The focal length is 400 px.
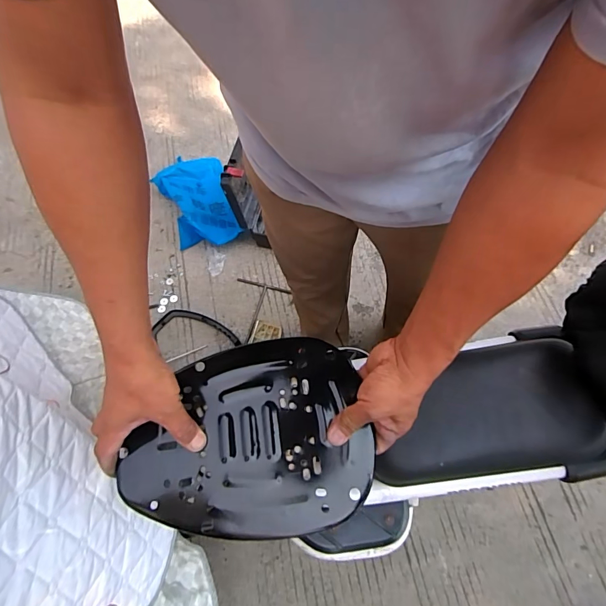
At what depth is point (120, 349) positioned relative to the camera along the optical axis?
15.36 inches

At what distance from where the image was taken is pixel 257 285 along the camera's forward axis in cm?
130.7

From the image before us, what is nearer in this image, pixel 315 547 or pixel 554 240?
pixel 554 240

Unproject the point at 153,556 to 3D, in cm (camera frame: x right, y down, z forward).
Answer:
(-23.6, 40.1, 63.0)

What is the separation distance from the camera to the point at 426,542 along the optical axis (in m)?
0.99

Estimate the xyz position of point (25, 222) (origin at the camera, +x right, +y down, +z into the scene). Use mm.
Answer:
(-968, -281, 1389)

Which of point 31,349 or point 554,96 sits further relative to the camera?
point 31,349

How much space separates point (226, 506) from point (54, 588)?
27.0 centimetres

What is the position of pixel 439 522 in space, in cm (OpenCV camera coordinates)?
(35.0, 56.0, 101.6)

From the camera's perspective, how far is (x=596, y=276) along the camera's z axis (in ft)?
1.59

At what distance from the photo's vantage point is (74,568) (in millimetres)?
520

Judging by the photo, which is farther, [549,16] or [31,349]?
[31,349]

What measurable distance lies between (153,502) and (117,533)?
20.6cm

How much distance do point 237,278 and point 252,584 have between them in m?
0.84

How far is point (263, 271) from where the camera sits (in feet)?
4.34

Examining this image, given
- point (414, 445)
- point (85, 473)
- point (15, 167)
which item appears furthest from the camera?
point (15, 167)

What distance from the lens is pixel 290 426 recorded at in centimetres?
47.1

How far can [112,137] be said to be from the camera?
0.31 meters

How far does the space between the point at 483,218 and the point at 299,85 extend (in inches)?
6.64

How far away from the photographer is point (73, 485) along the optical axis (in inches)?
21.82

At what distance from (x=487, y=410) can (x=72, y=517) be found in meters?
0.58

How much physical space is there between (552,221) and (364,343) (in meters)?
0.98

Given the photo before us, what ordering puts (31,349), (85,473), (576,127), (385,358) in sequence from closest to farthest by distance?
(576,127) → (385,358) → (85,473) → (31,349)
